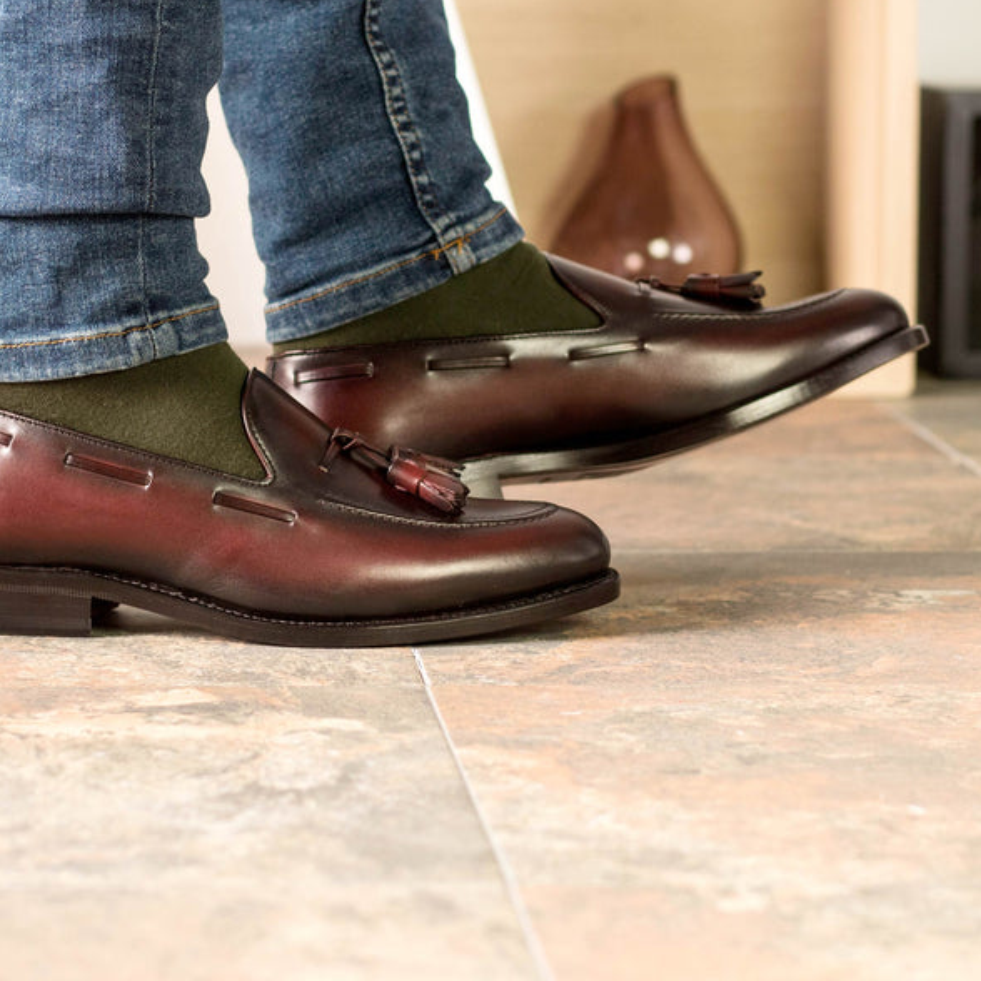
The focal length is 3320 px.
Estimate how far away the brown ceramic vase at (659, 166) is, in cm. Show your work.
Endpoints: (663, 74), (663, 282)
Physical size: about 14.9 cm
Size in the image = 282 - 74 = 208 px
Depth = focal length * physical size / size in the image = 3320 * 14.9 / 208 = 237.8 cm
